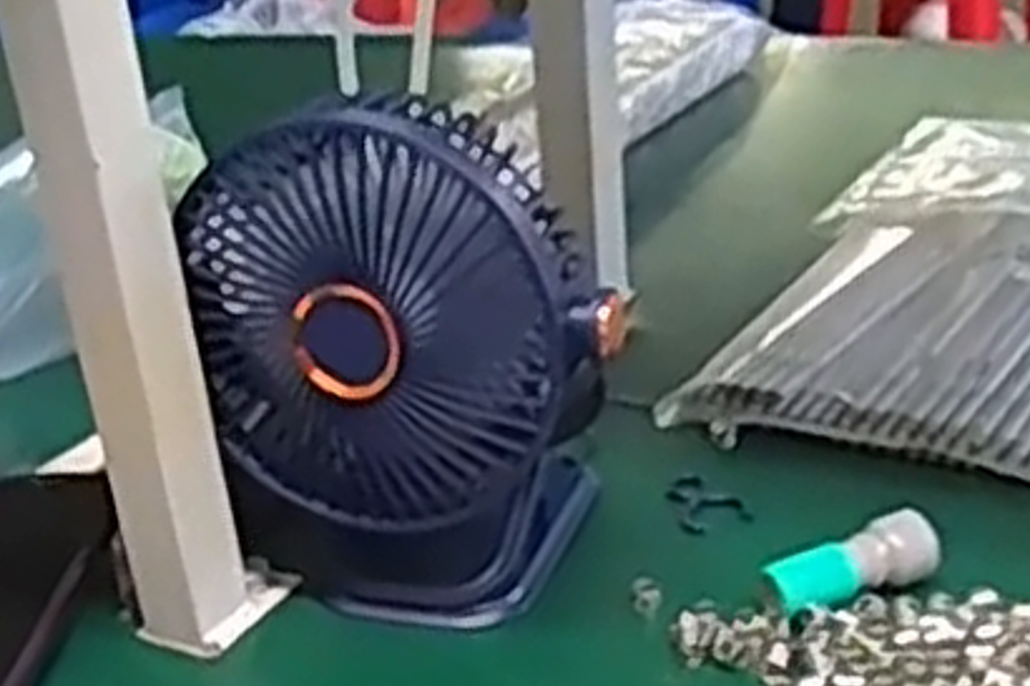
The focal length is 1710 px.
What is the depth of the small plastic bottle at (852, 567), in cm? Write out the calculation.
Edge pixels: (778, 603), (937, 534)
True span ~ 6.1 cm
Span in pixels = sqrt((937 - 778)**2 + (603 - 534)**2) = 173 px
Depth = focal length * true span / span in pixels = 1710 * 6.1 / 173 = 60.3 cm
